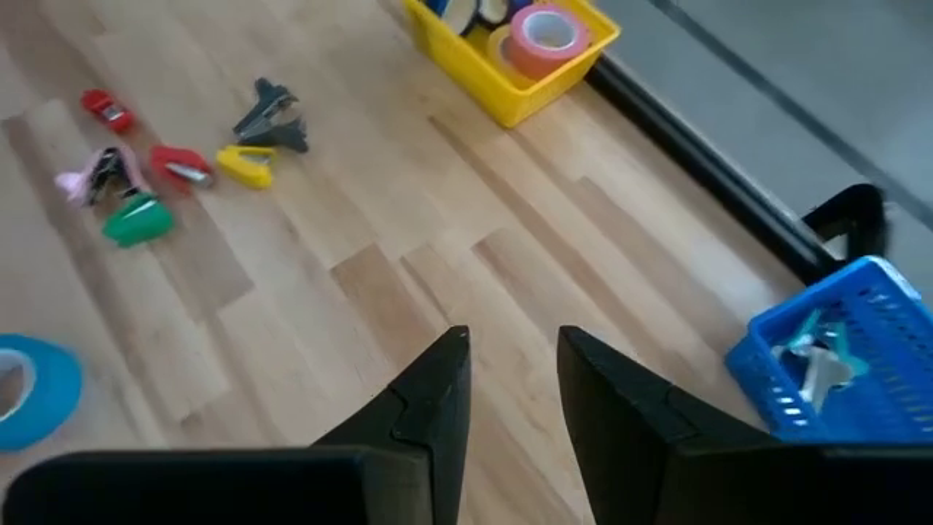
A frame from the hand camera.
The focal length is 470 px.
**Question:** Is the pixel column number of the blue basket at pixel column 879, row 410 lower than that of the image's centre column?
[1] yes [2] no
**Answer:** 2

**Question:** From the camera's view, to sweep the blue tape roll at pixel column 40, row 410 away from the gripper, do you sweep to the right?
[1] yes [2] no
**Answer:** 2

